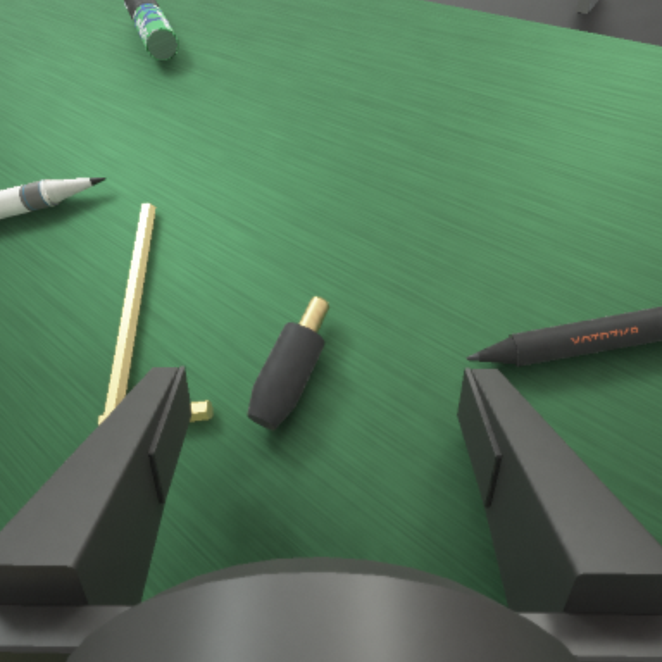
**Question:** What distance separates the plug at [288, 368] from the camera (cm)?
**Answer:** 13.2 cm

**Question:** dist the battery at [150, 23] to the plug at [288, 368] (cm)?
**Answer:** 18.2 cm

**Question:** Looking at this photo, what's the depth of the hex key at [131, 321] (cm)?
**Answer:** 15.7 cm

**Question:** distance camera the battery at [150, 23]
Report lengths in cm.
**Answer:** 22.3 cm

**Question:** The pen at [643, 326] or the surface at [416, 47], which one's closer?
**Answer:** The pen at [643, 326]

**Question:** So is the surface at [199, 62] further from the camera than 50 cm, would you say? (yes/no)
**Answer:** No

